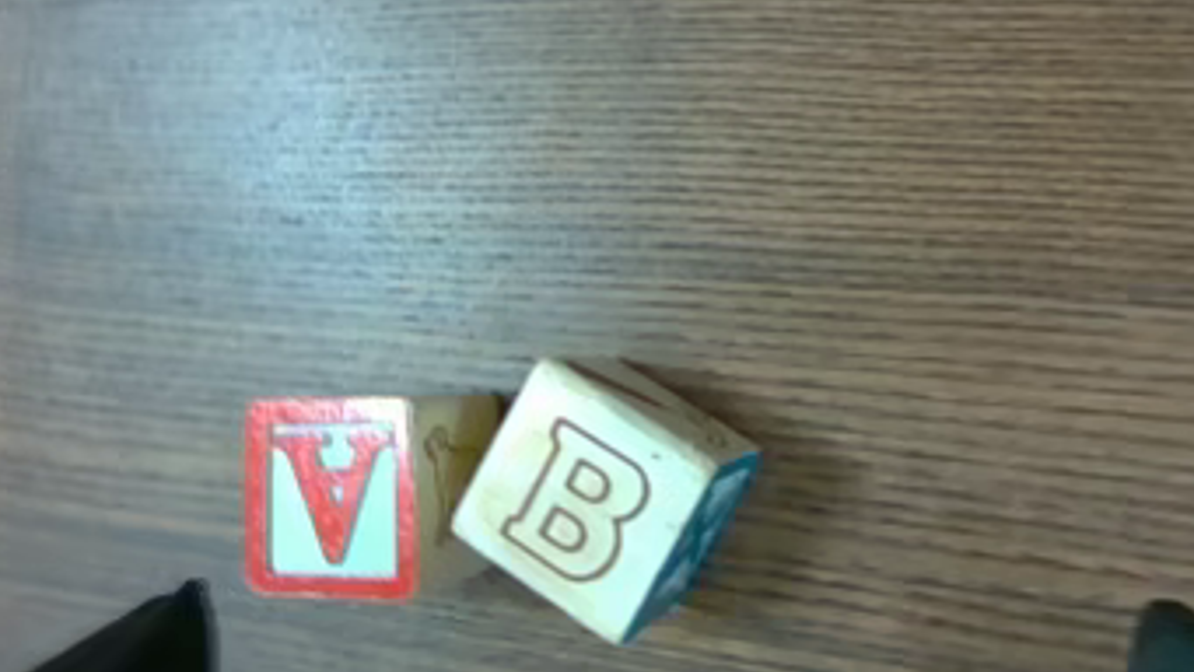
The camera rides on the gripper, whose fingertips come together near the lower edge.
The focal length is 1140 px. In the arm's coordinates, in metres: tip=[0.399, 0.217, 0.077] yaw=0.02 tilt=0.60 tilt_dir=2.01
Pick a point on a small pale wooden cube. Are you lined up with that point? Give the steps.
Small pale wooden cube: pixel (355, 463)
Going straight down, the gripper lands at: (819, 524)
Error right in the image ≈ -0.065 m
Error up in the image ≈ 0.009 m
Image right, in the arm's axes = (cos(yaw), sin(yaw)) = (cos(0.02), sin(0.02)) = (1.000, 0.020)
Image up, in the arm's axes = (-sin(yaw), cos(yaw)) = (-0.020, 1.000)
Move = error right · image right + error up · image up = -0.065 · (1.000, 0.020) + 0.009 · (-0.020, 1.000) = (-0.065, 0.008) m
Target = tip + move = (0.399, 0.217) + (-0.065, 0.008) = (0.334, 0.225) m
Length of the move = √((-0.065)² + 0.008²) = 0.065 m
Lined up (within 0.02 m)? 0.065 ≥ 0.02, so no
